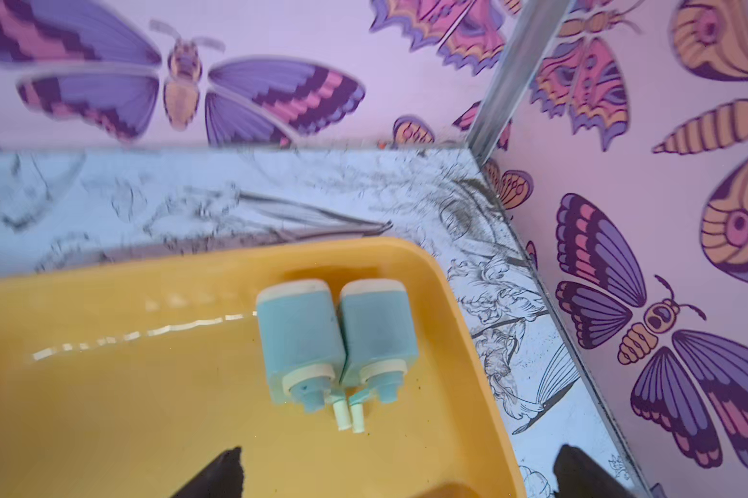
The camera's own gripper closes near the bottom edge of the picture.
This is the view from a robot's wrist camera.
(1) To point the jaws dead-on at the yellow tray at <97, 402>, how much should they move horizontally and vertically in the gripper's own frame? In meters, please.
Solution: left 0.232 and down 0.098
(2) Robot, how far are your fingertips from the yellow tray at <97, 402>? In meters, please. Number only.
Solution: 0.279
